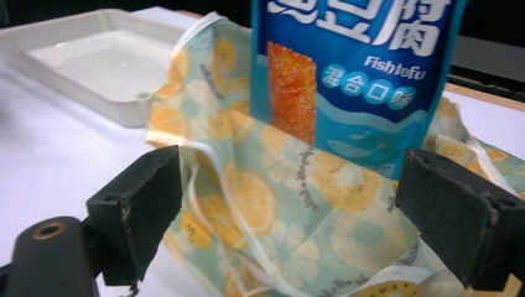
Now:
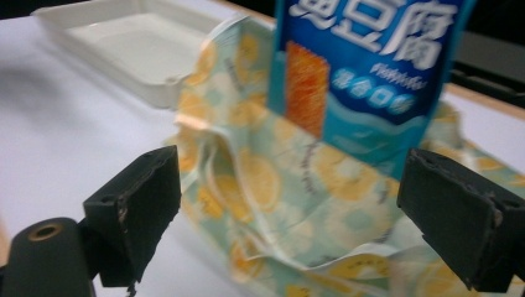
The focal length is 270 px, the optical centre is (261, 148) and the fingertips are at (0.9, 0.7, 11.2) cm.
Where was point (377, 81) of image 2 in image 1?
[369, 76]
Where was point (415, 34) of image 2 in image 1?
[408, 20]
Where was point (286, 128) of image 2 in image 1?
[276, 136]
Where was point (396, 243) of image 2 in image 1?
[426, 263]
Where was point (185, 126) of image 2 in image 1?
[160, 144]
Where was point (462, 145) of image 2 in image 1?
[466, 137]
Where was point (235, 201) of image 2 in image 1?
[225, 224]
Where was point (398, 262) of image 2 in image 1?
[430, 286]
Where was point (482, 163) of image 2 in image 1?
[489, 155]
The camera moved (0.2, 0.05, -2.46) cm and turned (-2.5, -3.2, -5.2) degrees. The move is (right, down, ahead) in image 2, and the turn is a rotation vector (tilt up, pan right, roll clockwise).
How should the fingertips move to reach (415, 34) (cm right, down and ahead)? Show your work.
In image 1: (408, 20)
Lens distortion: small
Without the rotation = (408, 20) rotated by (2.5, 3.2, 5.2) degrees = (444, 16)
Disparity in x = 444 - 415 = 29 px
Pixels from centre = 444 - 261 = 183 px
Depth = (focal length * move right - pixels from centre * move ahead) / disparity = (270 * 0.2 - 183 * (-2.46)) / 29 = (54 - (-450.18)) / 29 = 504.18 / 29 = 17.4 cm
Right of the camera = (x - centre x) * depth / focal length = (415 - 261) * 17.4 / 270 = 9.9 cm
Down from the camera = (y - centre y) * depth / focal length = (34 - 148) * 17.4 / 270 = -7.3 cm
Offset = (right, down, depth) - fingertips = (9.9, -7.3, 17.4) - (0.9, 0.7, 11.2) = (9.0, -8.0, 6.2) cm
Between the fingers? no
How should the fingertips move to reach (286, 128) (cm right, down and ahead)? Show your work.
In image 1: (276, 136)
Lens distortion: small
Without the rotation = (276, 136) rotated by (2.5, 3.2, 5.2) degrees = (293, 126)
Disparity in x = 293 - 286 = 7 px, too small to triangulate
Estimated depth: about 20.7 cm
Right of the camera = (x - centre x) * depth / focal length = (286 - 261) * 20.7 / 270 = 1.9 cm
Down from the camera = (y - centre y) * depth / focal length = (128 - 148) * 20.7 / 270 = -1.5 cm
Offset = (right, down, depth) - fingertips = (1.9, -1.5, 20.7) - (0.9, 0.7, 11.2) = (1.0, -2.2, 9.5) cm
Between the fingers? no
